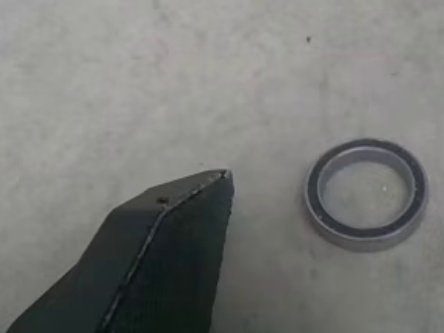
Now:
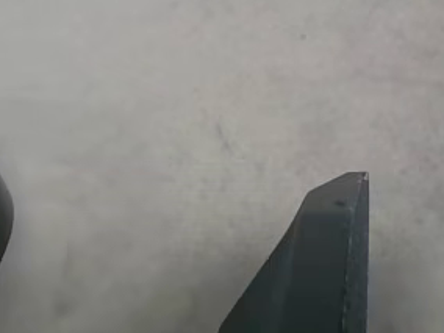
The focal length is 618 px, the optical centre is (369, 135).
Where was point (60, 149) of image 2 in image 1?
out of view
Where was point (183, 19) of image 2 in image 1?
out of view
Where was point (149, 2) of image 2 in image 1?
out of view
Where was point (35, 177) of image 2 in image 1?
out of view
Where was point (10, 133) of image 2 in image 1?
out of view
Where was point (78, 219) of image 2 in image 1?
out of view
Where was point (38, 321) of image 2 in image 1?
out of view
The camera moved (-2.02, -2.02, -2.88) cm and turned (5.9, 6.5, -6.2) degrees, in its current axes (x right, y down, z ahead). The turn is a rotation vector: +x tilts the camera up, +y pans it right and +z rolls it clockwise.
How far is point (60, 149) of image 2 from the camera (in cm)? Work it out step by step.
In image 1: out of view, so can't triangulate
Estimated depth ≈ 14.9 cm
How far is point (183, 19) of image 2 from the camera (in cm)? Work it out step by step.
In image 1: out of view, so can't triangulate
Estimated depth ≈ 18.9 cm
